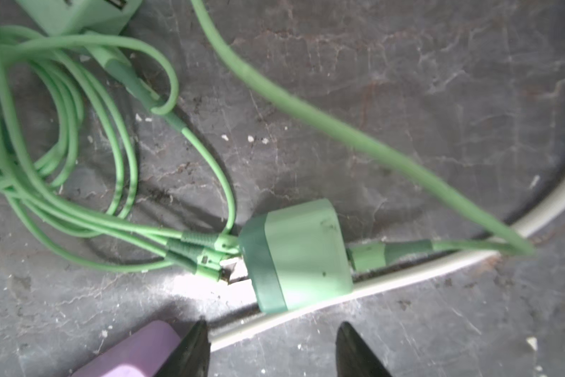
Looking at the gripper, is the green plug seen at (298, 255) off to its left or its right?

Right

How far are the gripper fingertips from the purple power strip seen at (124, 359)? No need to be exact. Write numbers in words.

Ten centimetres

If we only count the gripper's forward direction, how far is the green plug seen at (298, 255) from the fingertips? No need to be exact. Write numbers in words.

Two centimetres

